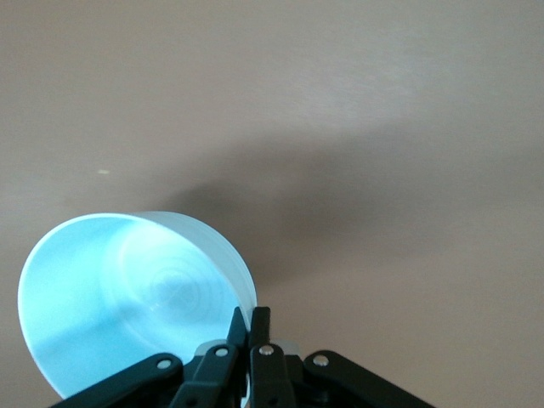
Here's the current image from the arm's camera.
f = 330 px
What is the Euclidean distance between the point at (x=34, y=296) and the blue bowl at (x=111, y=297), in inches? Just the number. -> 1.7
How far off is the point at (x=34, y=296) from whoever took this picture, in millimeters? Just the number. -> 169
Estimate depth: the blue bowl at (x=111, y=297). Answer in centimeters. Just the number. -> 20.4
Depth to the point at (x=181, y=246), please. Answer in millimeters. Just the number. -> 196
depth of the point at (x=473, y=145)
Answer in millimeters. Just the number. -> 278
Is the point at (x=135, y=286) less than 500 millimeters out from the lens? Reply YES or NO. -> YES
